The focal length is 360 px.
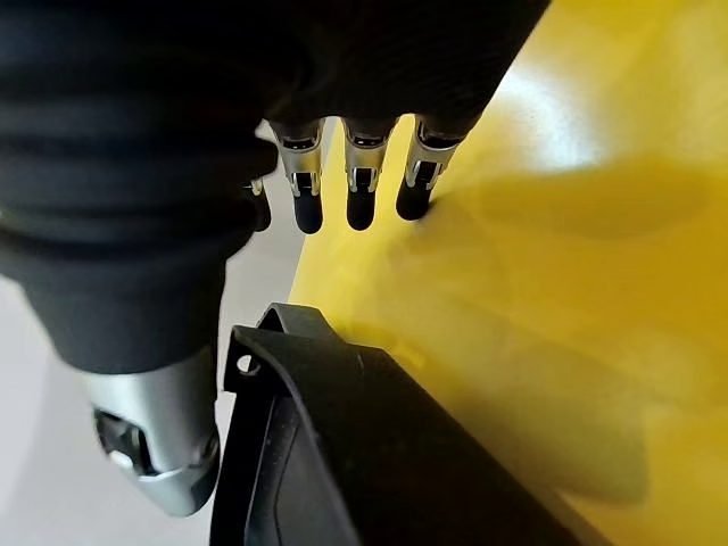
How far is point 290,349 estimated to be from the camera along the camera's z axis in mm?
101

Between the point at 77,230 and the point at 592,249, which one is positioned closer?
the point at 77,230

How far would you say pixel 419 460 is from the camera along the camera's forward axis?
67 millimetres

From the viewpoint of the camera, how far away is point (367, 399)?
0.082 meters

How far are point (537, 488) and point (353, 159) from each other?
0.118 meters

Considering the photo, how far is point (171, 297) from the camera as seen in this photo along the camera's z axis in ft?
0.199

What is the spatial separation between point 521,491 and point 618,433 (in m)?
0.025

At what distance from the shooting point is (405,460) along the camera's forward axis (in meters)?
0.066

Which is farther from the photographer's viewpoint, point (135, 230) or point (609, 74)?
point (609, 74)

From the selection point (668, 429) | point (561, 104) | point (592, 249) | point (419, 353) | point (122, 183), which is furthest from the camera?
point (419, 353)

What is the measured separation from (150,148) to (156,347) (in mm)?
37

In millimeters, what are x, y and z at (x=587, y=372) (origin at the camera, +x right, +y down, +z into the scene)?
(56, 19, 84)

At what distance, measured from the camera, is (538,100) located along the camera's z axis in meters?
0.121

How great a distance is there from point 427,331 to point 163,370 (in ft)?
0.331

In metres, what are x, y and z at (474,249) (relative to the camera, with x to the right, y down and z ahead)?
(0.047, -0.015, 0.131)

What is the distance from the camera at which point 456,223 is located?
14.5 cm

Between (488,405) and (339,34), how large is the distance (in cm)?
10.1

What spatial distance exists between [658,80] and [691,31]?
0.012m

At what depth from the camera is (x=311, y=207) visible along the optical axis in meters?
0.171

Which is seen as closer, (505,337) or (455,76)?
(455,76)

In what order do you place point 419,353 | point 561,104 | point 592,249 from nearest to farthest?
point 592,249 → point 561,104 → point 419,353

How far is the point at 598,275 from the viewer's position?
0.286ft

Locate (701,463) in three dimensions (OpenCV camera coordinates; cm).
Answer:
(6.3, 3.1, 6.2)
